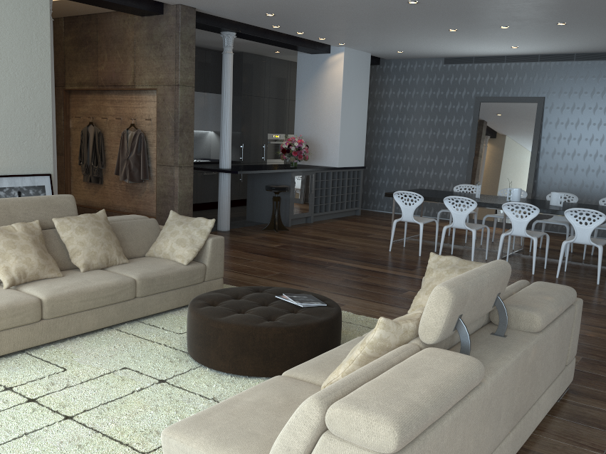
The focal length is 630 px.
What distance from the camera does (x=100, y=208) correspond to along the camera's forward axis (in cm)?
914

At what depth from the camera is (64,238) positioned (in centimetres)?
483

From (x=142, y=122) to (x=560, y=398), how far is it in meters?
6.42

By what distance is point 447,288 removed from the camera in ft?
8.29

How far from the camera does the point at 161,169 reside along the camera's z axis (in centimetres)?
819

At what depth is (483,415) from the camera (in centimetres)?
247

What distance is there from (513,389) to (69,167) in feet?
26.7

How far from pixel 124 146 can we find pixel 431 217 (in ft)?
20.3

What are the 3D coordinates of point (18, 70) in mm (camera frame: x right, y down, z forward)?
(-2764, -1516, 6128)

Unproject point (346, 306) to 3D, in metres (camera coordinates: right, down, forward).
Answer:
(0.39, 0.71, 5.66)

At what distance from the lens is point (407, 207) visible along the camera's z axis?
8.25 metres

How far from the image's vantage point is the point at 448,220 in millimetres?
12000

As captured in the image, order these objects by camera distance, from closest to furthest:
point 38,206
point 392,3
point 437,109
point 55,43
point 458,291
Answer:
point 458,291, point 38,206, point 392,3, point 55,43, point 437,109

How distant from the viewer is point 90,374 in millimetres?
3794

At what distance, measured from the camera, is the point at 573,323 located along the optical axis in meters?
3.78

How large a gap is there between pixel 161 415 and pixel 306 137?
8.66m

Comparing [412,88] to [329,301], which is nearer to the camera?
[329,301]

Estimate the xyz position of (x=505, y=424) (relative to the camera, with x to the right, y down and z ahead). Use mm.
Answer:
(893, 869, 2772)

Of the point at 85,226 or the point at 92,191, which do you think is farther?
the point at 92,191

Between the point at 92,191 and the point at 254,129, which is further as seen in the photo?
the point at 254,129

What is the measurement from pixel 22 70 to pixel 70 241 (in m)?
2.32

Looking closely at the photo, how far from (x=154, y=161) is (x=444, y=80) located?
602 cm

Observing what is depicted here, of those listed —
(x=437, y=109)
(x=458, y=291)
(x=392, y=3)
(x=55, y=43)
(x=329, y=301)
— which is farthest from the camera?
(x=437, y=109)
